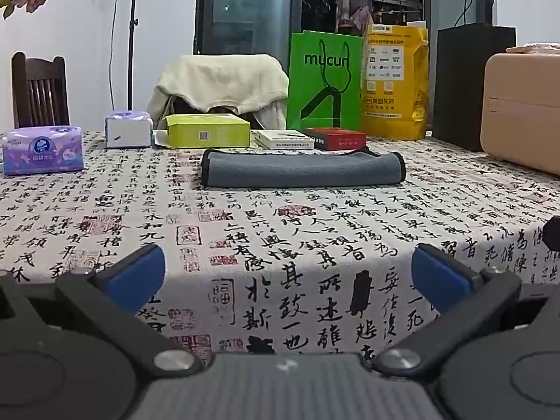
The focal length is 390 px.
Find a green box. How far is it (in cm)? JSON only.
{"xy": [207, 130], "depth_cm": 78.5}
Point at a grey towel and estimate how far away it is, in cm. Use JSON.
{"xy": [302, 168], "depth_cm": 53.2}
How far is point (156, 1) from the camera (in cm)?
209.3
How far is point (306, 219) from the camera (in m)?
0.41
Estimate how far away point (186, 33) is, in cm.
218.7
